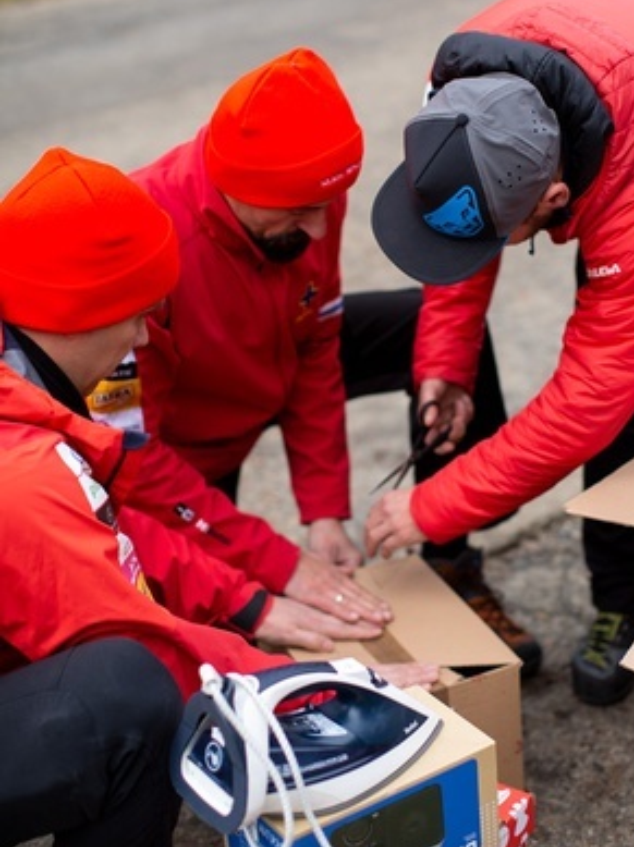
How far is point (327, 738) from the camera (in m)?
1.959
